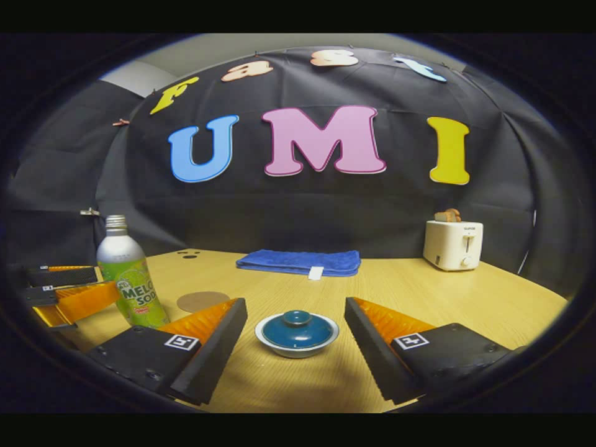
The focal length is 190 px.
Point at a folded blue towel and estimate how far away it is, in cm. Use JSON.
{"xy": [299, 261], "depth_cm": 53.1}
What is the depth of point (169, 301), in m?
0.270
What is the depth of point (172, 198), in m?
0.602
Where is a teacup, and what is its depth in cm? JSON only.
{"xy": [297, 334], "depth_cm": 15.2}
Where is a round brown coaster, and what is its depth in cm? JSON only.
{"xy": [203, 301], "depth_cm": 29.2}
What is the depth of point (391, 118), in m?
0.409
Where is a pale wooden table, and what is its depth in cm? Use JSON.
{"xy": [393, 292], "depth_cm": 32.6}
